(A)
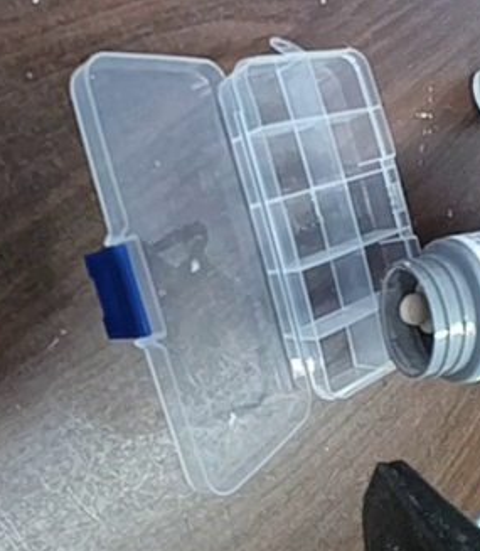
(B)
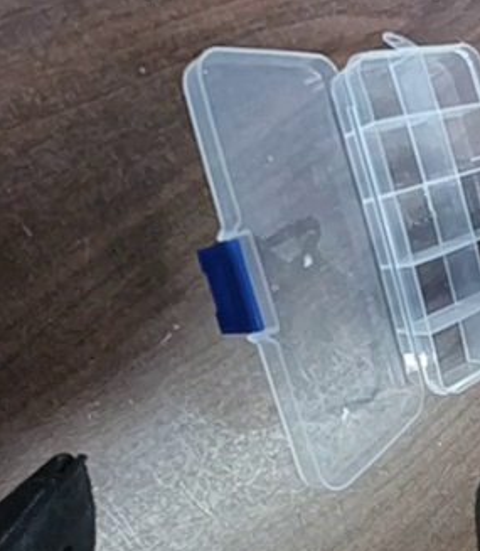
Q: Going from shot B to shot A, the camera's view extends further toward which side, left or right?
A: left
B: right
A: B
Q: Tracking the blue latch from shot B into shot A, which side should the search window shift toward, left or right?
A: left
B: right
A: A
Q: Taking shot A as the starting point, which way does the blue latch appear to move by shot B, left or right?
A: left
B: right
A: B
